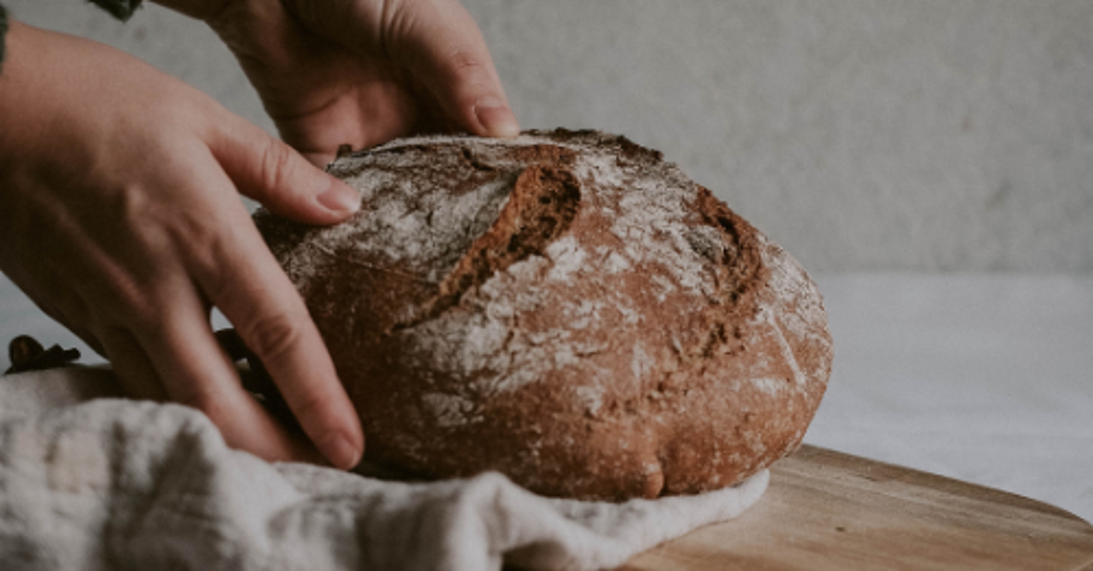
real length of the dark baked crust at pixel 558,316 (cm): 20.0
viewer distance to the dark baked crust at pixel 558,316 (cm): 51.4
